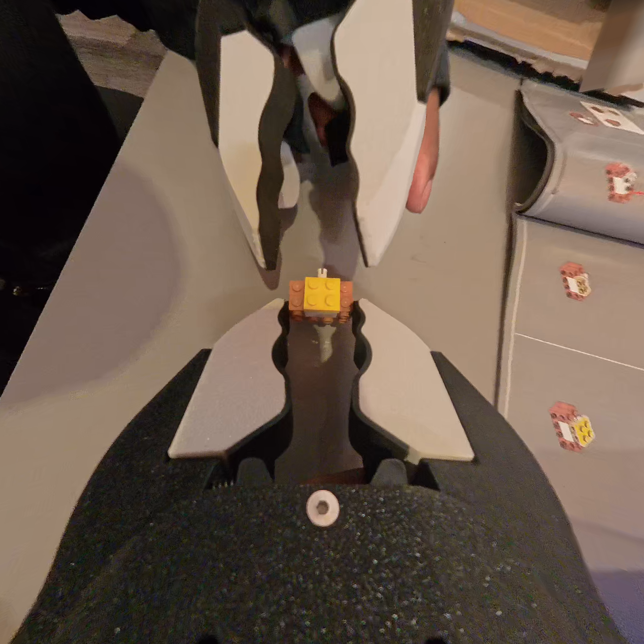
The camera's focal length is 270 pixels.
Could you work out the distance between the yellow four-stud brick at (321,293) and the beige table at (104,278) in cm? Round it. Answer: Estimated: 15 cm.
Could you work out the distance between the grey mat at (575,348) and the spot at pixel (65,236) in cm? Round it. Answer: Estimated: 36 cm.
Could you work out the distance between the spot at pixel (642,202) and the spot at pixel (155,203) in cm? Round it. Answer: Estimated: 32 cm.
